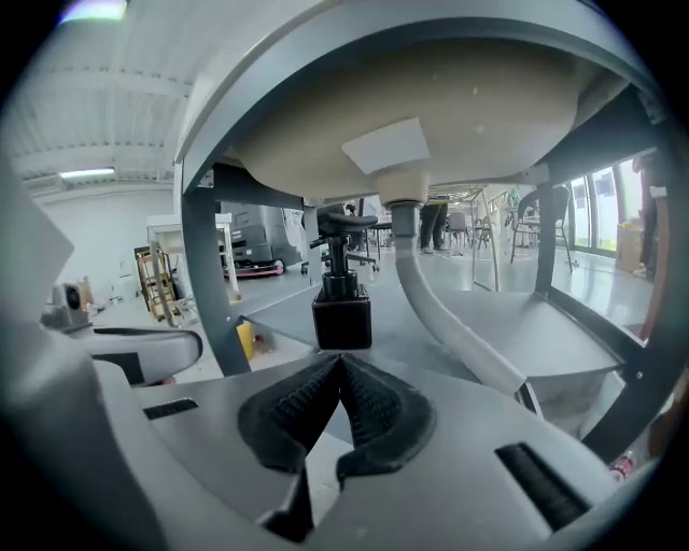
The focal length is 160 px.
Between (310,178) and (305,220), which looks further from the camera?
(305,220)

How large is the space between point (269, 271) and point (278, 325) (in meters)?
1.180

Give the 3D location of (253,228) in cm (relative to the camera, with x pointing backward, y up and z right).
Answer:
(-128.4, 37.5, -76.9)

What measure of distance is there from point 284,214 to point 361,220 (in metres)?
0.839

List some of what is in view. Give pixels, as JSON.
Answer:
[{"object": "black pump bottle", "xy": [342, 304]}, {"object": "pale drain hose", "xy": [436, 307]}, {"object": "grey shelf", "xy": [538, 328]}]

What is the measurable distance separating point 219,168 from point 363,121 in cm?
30.2

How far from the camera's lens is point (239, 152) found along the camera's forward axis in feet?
0.499

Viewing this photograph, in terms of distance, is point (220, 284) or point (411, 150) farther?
point (220, 284)

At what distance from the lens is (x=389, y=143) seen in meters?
0.138

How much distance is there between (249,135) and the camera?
12.6 cm

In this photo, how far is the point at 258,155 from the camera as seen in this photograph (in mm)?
163

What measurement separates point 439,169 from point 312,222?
0.399 meters

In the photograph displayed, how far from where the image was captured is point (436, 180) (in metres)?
0.203

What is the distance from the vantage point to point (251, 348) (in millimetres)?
762

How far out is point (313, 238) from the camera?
1.694 ft

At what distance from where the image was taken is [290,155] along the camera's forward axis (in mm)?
166

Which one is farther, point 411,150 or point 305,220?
point 305,220

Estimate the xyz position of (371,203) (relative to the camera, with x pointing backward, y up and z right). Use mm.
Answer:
(-1596, 705, 309)
